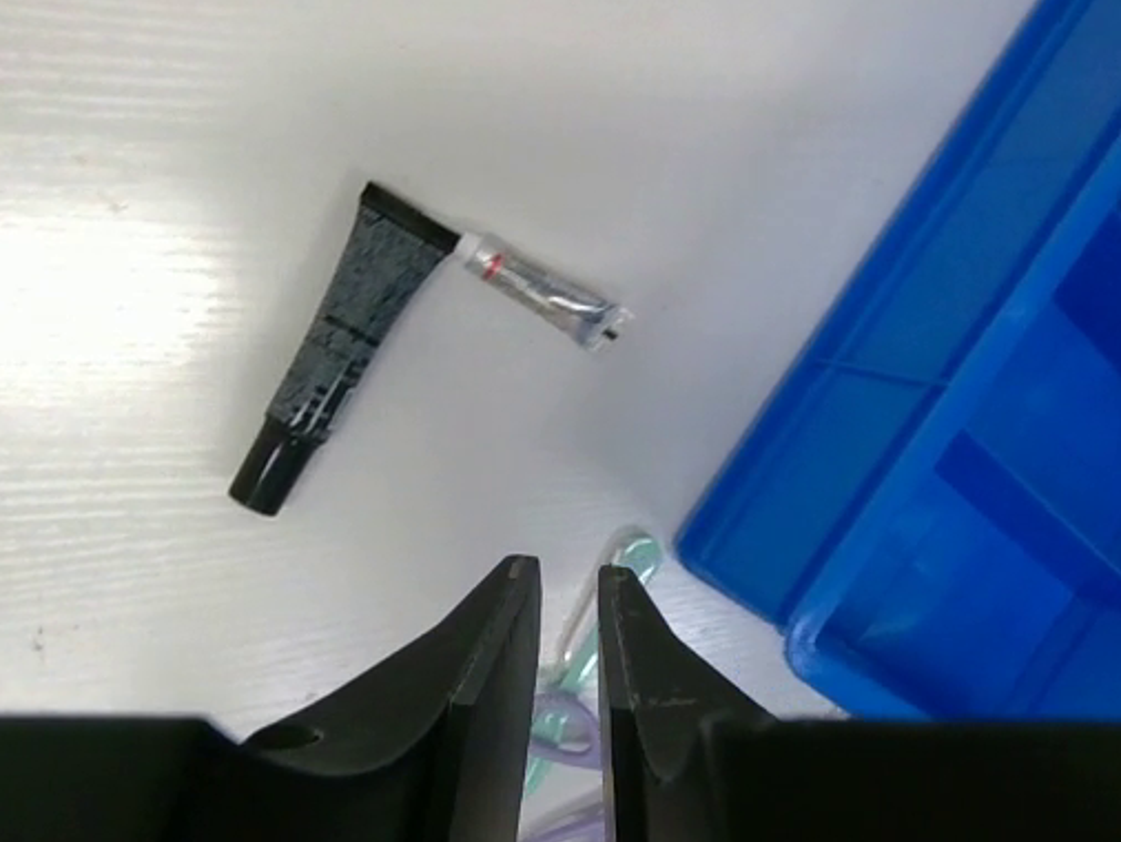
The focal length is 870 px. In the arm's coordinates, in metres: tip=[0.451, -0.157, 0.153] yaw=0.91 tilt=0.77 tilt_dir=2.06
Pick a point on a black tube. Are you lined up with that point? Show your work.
Black tube: pixel (333, 353)
Where the gripper would land if lowered vertically: (425, 456)
Error right in the image ≈ -0.027 m
Error up in the image ≈ 0.033 m
Image right, in the arm's axes = (cos(yaw), sin(yaw)) = (cos(0.91), sin(0.91)) = (0.614, 0.790)
Image up, in the arm's axes = (-sin(yaw), cos(yaw)) = (-0.790, 0.614)
Move = error right × image right + error up × image up = -0.027 × (0.614, 0.790) + 0.033 × (-0.790, 0.614) = (-0.043, -0.001) m
Target = tip + move = (0.451, -0.157) + (-0.043, -0.001) = (0.408, -0.158) m
Distance to move = √((-0.043)² + (-0.001)²) = 0.043 m
Lined up (within 0.02 m)? 0.043 ≥ 0.02, so no
